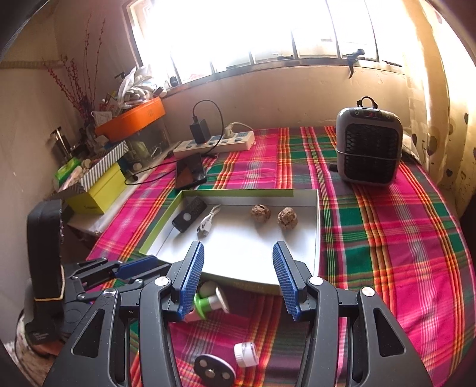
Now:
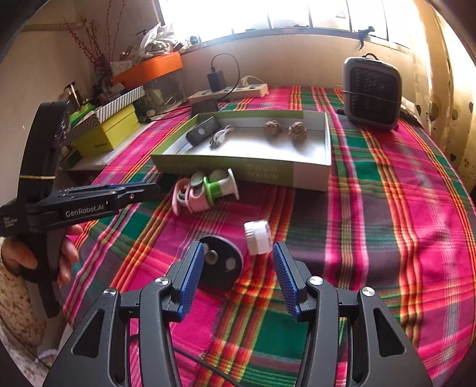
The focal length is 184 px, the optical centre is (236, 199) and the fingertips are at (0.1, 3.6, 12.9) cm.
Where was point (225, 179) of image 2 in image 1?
[213, 296]
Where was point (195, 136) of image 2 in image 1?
[181, 223]
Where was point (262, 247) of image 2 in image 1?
[249, 363]
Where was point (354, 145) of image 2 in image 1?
[347, 222]
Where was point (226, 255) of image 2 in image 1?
[221, 371]
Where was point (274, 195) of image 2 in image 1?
[262, 305]
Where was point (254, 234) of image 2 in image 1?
[242, 357]
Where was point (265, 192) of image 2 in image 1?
[253, 302]
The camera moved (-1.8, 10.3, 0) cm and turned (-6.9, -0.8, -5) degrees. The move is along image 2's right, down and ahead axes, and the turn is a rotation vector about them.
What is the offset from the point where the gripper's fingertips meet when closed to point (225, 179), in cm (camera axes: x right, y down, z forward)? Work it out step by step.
Same point in image 1: (213, 296)
Lens distortion: too large to triangulate
Estimated depth ~ 18.9 cm
Right of the camera ~ -1.2 cm
Down from the camera ~ -2.2 cm
From the fingertips = (right, down, depth) - fingertips = (-1.2, -2.2, 18.9) - (0.1, 3.6, 12.9) = (-1.3, -5.8, 6.0) cm
Between the fingers? no
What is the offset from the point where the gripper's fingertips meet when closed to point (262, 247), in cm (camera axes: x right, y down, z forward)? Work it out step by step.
Same point in image 1: (249, 363)
Lens distortion: too large to triangulate
Estimated depth ~ 13.7 cm
Right of the camera = (x - centre x) * depth / focal length = (262 - 236) * 13.7 / 184 = 1.9 cm
Down from the camera = (y - centre y) * depth / focal length = (247 - 199) * 13.7 / 184 = 3.6 cm
From the fingertips = (right, down, depth) - fingertips = (1.9, 3.6, 13.7) - (0.1, 3.6, 12.9) = (1.8, 0.0, 0.8) cm
Between the fingers? maybe
